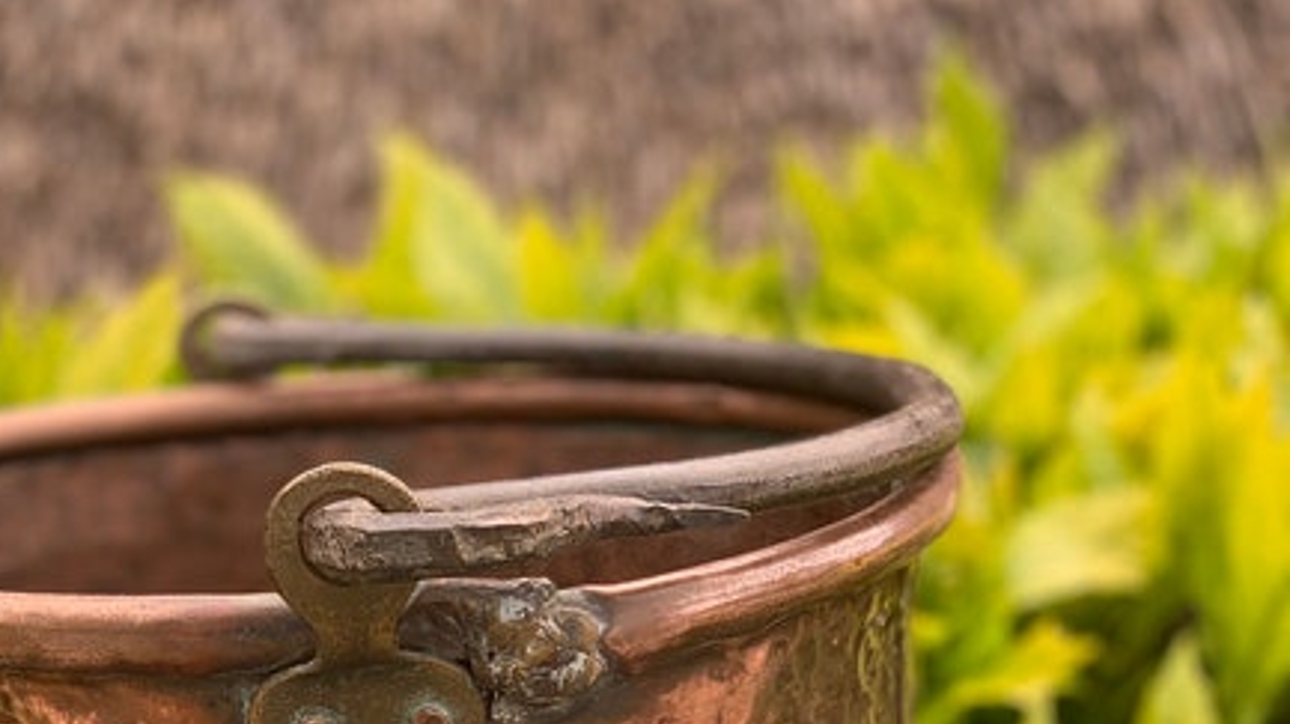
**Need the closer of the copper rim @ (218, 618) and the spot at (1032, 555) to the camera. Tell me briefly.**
The copper rim @ (218, 618) sits closer.

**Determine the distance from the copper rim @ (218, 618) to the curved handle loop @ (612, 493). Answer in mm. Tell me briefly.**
Around 78 millimetres.

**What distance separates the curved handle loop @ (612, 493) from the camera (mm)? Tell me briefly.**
It's about 761 millimetres away.

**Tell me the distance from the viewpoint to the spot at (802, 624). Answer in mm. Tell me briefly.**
It's roughly 801 millimetres from the lens.

